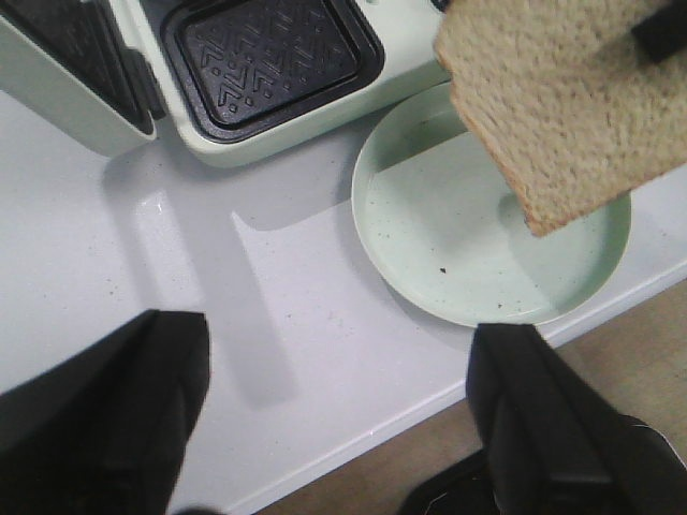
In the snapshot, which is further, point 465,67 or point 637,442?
point 465,67

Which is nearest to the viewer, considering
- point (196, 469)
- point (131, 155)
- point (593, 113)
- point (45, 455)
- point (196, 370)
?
point (45, 455)

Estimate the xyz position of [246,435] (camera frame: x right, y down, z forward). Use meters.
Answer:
(-0.061, 0.126, 0.330)

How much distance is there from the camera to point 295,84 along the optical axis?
13.91 inches

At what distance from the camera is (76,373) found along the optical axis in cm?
8.2

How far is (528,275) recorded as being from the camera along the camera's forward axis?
35.0 centimetres

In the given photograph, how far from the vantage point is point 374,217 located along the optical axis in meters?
0.371

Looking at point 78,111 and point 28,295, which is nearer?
point 78,111

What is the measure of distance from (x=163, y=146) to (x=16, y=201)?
0.375 ft

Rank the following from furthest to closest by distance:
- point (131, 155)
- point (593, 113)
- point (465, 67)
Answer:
point (131, 155), point (465, 67), point (593, 113)

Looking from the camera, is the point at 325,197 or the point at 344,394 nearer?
the point at 344,394

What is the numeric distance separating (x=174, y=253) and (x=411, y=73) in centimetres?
20.7

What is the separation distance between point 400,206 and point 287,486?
0.195 metres

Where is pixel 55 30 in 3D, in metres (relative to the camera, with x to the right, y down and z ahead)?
(-0.129, -0.091, 0.237)

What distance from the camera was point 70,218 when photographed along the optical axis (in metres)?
0.389

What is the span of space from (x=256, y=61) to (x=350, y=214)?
12.4 cm

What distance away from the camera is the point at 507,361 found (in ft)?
0.310

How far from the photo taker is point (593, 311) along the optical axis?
1.125 ft

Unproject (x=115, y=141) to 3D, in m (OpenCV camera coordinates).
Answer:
(-0.123, -0.050, 0.285)

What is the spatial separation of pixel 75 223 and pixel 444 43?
0.289m

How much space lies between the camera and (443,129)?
0.392 meters

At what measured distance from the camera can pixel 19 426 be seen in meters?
0.069

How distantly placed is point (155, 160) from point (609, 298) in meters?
0.336
